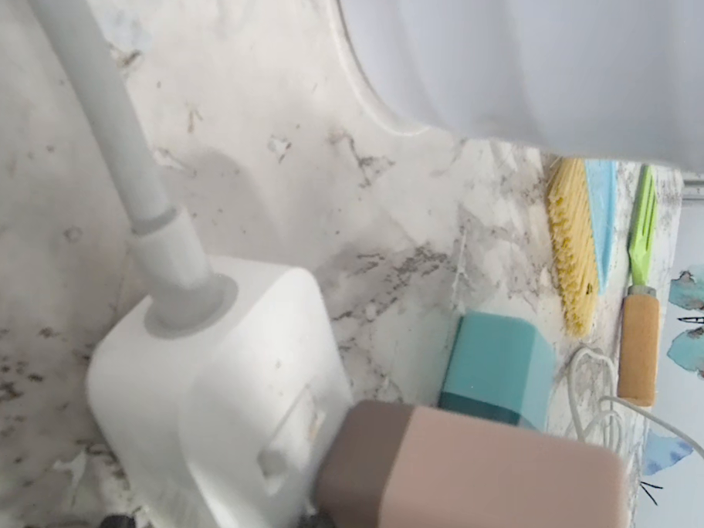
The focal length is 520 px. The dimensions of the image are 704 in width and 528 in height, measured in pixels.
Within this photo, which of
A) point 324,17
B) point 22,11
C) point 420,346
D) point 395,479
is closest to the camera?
point 22,11

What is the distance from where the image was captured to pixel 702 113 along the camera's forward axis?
4.20 inches

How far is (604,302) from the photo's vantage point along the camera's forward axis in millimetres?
443

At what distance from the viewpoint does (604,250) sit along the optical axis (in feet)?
1.303

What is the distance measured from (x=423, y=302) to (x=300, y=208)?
8.0 centimetres

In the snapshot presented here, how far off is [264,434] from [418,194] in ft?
0.392

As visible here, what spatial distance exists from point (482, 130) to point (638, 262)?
1.375 ft

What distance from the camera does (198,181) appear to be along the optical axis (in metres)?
0.104

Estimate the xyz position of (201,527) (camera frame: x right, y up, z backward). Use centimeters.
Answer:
(-2.5, -4.0, -8.3)

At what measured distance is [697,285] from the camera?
30.99 inches

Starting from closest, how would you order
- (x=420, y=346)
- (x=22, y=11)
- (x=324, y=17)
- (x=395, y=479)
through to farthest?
(x=22, y=11)
(x=395, y=479)
(x=324, y=17)
(x=420, y=346)

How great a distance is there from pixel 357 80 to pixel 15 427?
0.380 feet

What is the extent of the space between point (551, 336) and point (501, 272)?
3.78 inches

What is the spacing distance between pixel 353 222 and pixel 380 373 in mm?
50

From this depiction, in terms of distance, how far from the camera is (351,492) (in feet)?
0.309

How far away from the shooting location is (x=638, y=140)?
0.120m

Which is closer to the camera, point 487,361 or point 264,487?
point 264,487

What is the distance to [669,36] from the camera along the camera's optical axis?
0.098 meters

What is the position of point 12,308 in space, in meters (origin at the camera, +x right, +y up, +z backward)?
(-0.055, -0.007, -0.074)

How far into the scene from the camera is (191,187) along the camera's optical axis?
102 millimetres

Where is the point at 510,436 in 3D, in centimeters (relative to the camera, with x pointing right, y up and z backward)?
(2.5, -2.8, -10.2)

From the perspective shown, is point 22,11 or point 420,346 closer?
point 22,11

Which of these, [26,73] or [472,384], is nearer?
[26,73]
